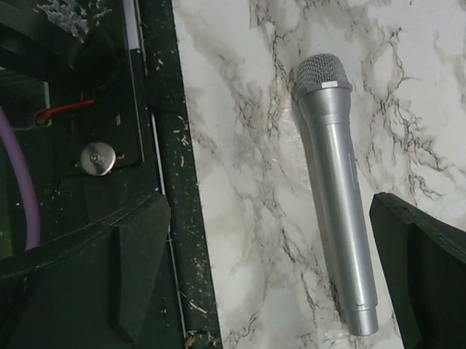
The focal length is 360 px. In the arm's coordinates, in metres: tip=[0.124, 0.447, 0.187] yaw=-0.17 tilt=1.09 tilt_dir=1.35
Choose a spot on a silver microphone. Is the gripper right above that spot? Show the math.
Silver microphone: at (323, 86)
Going straight down, the gripper lands at: (259, 220)
Offset right in the image ≈ 0.050 m
Offset up in the image ≈ 0.104 m
Image right, in the arm's axes = (cos(yaw), sin(yaw)) = (cos(-0.17), sin(-0.17)) = (0.986, -0.169)
Image up, in the arm's axes = (-sin(yaw), cos(yaw)) = (0.169, 0.986)
Move = offset right × image right + offset up × image up = 0.050 × (0.986, -0.169) + 0.104 × (0.169, 0.986) = (0.067, 0.094) m
Goal = tip + move = (0.124, 0.447) + (0.067, 0.094) = (0.191, 0.541) m
Distance to move = √(0.067² + 0.094²) = 0.115 m
Lined up (within 0.02 m)? 0.115 ≥ 0.02, so no
